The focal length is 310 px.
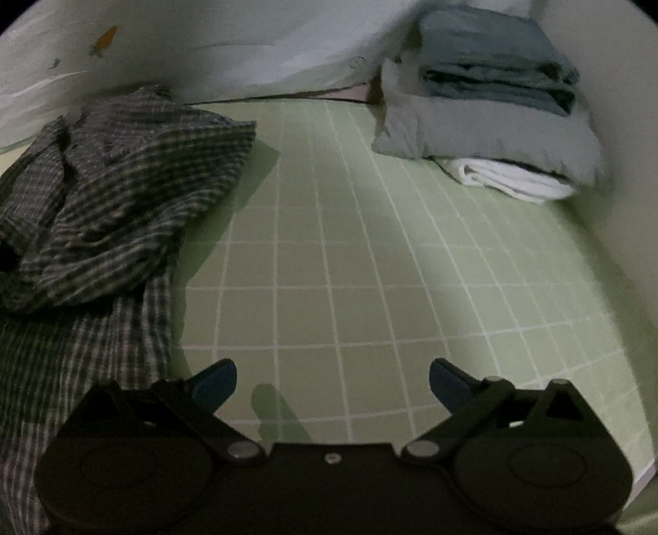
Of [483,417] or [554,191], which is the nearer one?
[483,417]

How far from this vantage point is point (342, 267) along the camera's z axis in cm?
22.0

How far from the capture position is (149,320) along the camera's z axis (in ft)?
0.538

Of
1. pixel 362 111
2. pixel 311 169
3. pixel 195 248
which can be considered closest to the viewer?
pixel 195 248

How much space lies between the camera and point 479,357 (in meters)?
0.186

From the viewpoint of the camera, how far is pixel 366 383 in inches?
6.55

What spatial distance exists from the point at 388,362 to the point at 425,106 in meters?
0.296

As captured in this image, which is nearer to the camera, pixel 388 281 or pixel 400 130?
pixel 388 281

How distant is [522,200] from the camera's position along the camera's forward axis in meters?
0.337

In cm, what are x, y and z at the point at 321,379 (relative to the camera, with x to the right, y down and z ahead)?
(-0.8, 5.1, 16.5)

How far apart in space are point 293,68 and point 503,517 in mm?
526

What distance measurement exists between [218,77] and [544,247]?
0.516 meters

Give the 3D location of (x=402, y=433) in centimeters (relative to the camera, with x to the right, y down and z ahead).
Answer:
(3.6, 7.9, 14.9)

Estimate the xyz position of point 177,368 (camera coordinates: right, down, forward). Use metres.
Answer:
(-0.090, 0.046, 0.154)

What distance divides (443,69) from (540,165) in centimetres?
15.9

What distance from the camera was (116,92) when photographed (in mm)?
328

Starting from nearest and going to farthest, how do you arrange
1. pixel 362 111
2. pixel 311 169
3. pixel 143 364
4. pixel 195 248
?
pixel 143 364 < pixel 195 248 < pixel 311 169 < pixel 362 111

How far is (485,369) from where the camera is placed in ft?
0.593

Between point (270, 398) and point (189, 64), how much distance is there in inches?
18.94

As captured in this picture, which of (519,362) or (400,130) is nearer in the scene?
(519,362)

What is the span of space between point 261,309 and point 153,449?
0.143m

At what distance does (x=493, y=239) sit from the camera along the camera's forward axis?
27.1 cm

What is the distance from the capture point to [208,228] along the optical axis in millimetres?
227
